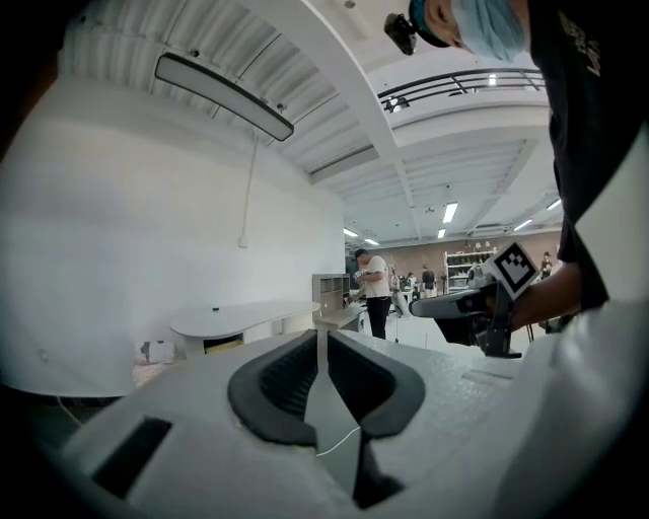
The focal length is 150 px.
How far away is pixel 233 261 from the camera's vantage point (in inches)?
49.31

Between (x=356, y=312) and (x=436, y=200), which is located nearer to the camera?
(x=356, y=312)

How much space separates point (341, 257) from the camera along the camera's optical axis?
2.82 meters

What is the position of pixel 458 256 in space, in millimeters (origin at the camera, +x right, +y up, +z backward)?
(4269, -10, -4048)

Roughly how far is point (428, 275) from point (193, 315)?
211.99 inches

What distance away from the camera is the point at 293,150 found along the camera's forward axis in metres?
1.73

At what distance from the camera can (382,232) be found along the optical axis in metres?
4.98

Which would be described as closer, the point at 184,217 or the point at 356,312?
the point at 184,217

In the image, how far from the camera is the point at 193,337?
21.78 inches

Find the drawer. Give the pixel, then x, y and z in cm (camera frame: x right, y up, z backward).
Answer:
(221, 346), at (-59.3, -51.3, -71.1)

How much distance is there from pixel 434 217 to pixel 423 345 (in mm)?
3386

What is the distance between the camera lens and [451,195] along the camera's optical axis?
101.42 inches

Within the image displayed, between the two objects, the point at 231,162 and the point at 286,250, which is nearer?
the point at 231,162

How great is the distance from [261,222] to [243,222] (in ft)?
0.63

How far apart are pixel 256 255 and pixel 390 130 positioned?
1.80m

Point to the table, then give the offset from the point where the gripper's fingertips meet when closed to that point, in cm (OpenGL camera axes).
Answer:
(238,316), offset (-58.4, -34.7, -80.1)

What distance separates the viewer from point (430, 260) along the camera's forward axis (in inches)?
172.06

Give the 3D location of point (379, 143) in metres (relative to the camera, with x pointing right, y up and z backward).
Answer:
(0.572, 1.198, -1.367)

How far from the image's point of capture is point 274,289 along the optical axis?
1591 millimetres
